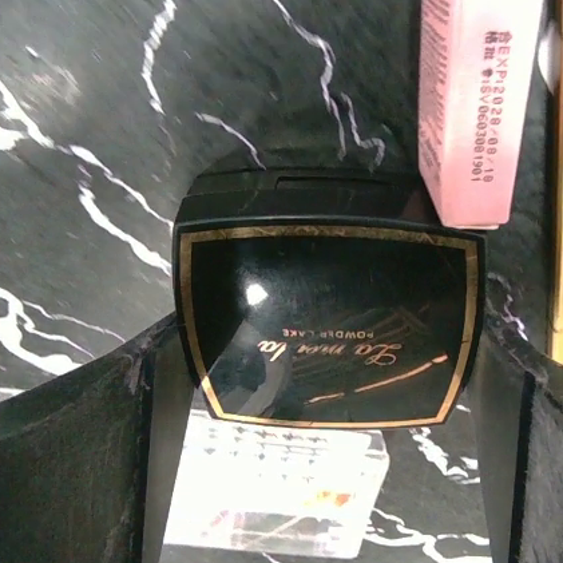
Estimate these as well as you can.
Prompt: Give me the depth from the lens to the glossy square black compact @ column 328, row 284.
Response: Approximately 12.0 cm

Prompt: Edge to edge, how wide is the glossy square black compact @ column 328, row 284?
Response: Approximately 6.5 cm

